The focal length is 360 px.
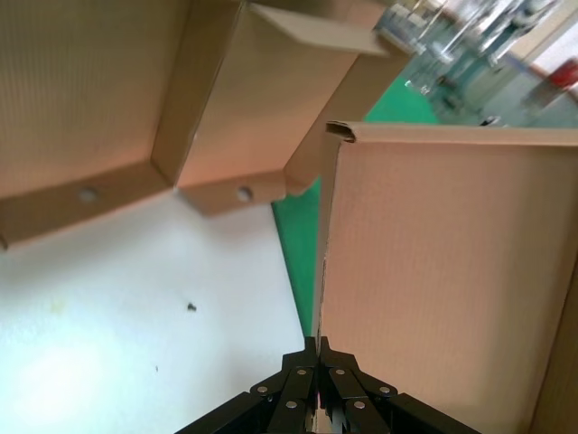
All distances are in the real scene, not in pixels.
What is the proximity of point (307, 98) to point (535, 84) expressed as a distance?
6.42 metres

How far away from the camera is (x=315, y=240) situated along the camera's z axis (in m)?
0.50

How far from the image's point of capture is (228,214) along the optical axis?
45.7 centimetres

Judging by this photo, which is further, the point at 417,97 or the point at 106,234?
the point at 417,97

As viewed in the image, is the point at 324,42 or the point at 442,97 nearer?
the point at 324,42

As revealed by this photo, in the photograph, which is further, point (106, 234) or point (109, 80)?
point (106, 234)

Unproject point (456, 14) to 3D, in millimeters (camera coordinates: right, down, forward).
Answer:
(2144, -2643, 4531)

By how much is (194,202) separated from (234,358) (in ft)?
0.62

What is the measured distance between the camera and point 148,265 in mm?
369

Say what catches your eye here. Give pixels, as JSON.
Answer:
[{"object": "box", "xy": [433, 270]}]

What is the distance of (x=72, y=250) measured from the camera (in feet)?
1.12

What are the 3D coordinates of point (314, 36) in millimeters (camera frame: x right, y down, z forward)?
(19, -146, 281)

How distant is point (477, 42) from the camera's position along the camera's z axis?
4.96m

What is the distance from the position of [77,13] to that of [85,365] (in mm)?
275

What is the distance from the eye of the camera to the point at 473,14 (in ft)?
15.09

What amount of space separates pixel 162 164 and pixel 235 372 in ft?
0.83

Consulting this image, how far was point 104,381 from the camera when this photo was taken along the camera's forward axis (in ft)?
0.97

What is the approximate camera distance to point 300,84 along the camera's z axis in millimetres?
391
